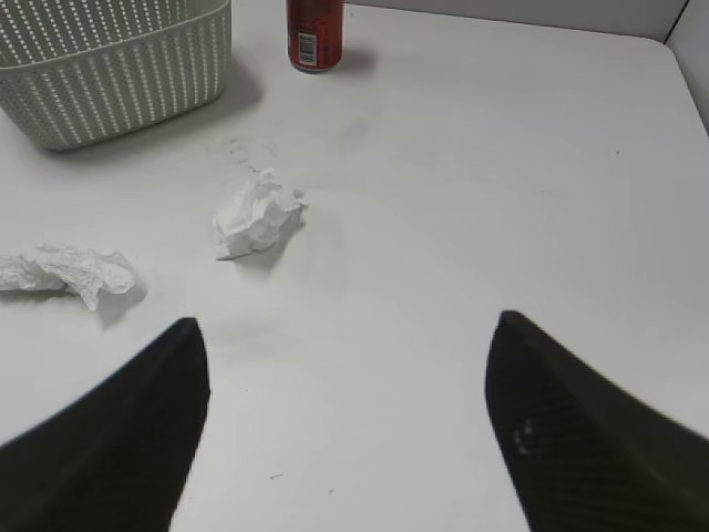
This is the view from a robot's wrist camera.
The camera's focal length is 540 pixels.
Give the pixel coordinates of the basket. <112, 83>
